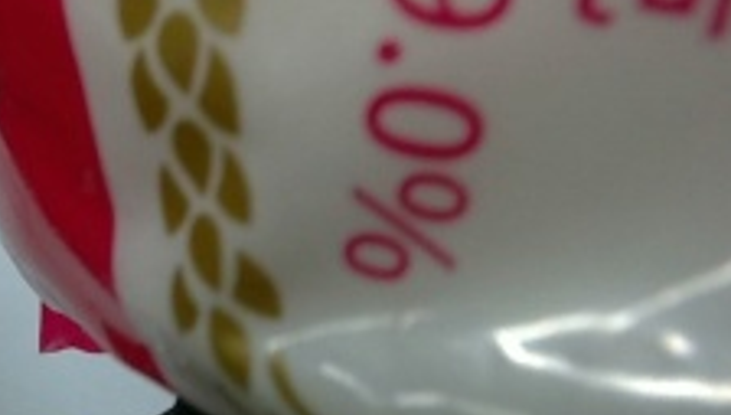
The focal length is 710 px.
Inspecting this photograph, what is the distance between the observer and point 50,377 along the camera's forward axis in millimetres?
194

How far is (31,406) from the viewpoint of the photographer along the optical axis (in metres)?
0.187

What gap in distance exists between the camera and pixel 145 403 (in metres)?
0.193

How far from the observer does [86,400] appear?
0.191 metres

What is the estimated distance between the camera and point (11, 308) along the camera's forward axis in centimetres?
21.0

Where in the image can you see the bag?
(549,102)
